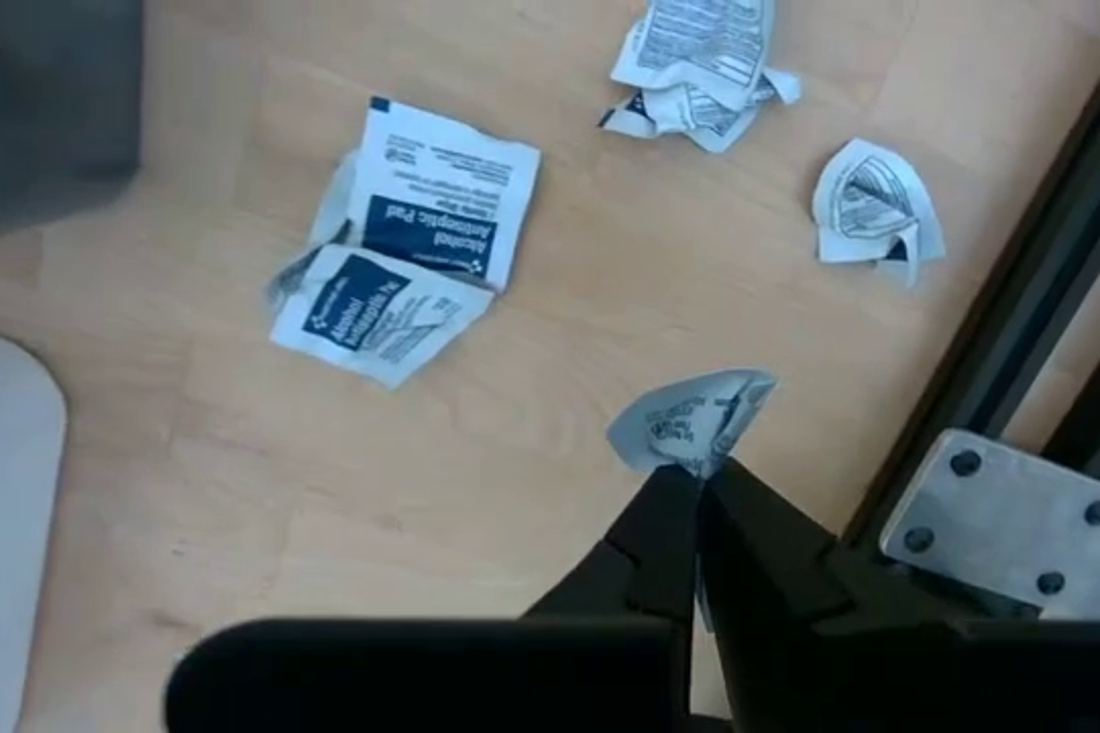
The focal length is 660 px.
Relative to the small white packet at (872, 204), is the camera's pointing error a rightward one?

No.

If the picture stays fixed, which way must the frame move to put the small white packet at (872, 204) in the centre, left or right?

Right.

